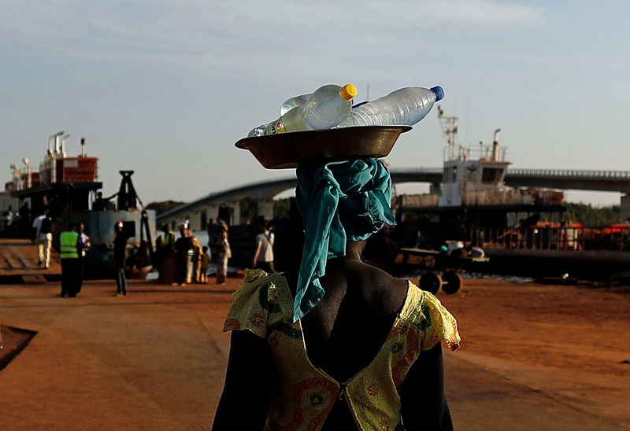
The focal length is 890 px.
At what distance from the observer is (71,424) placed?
277 inches

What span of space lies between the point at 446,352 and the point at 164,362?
3.51 m

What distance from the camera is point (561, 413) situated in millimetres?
7613

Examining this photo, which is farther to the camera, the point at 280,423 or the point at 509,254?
the point at 509,254

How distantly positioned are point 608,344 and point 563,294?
11726 mm

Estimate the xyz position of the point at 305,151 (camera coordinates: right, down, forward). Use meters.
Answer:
(-0.03, -0.17, 2.32)

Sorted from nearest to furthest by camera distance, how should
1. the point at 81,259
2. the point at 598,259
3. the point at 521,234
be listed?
the point at 81,259, the point at 598,259, the point at 521,234

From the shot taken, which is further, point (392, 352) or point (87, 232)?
point (87, 232)

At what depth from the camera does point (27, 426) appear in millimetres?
6961

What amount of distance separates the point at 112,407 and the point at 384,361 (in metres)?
5.77

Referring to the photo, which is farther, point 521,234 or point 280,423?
point 521,234

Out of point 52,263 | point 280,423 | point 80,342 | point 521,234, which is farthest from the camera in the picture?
point 521,234

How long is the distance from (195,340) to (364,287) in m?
9.66

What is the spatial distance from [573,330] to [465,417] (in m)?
9.04

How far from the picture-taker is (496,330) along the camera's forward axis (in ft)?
49.8

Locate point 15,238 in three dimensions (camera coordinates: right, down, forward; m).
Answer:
(-12.80, 0.99, 37.97)

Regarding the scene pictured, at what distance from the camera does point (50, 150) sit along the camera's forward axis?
1829 inches

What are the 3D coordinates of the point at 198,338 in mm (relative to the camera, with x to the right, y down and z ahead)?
(-1567, 1651, 11914)

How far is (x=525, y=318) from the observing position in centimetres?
1772

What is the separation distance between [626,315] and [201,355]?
11.7m

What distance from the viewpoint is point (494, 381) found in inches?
358

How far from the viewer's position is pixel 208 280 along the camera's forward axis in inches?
1041

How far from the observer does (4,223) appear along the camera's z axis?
48.2 m
